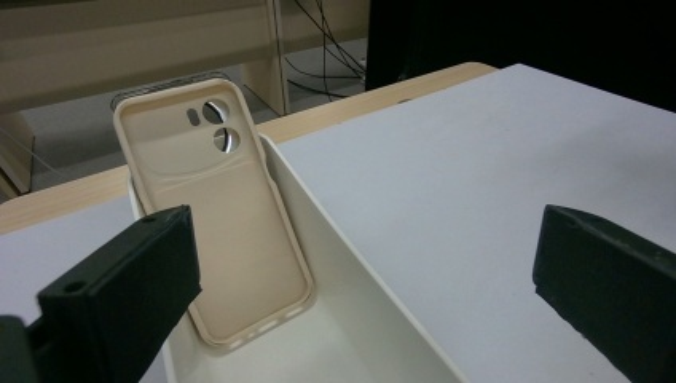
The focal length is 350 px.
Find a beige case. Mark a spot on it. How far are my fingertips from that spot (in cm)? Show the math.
Where the fingertips would meet: pixel (366, 214), depth ≈ 11.4 cm
Beige case: pixel (184, 125), depth ≈ 23.1 cm
Ahead = object depth − fingertip depth = 23.1 − 11.4 = 11.7 cm
Right of the fingertips ≈ -11.2 cm
Down from the fingertips ≈ -5.2 cm
Total distance = √(ahead² + right² + down²) = √(11.7² + (-11.2)² + (-5.2)²) = 17.0 cm
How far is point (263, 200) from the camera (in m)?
0.245
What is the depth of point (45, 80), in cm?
127.9
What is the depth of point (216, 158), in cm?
23.8
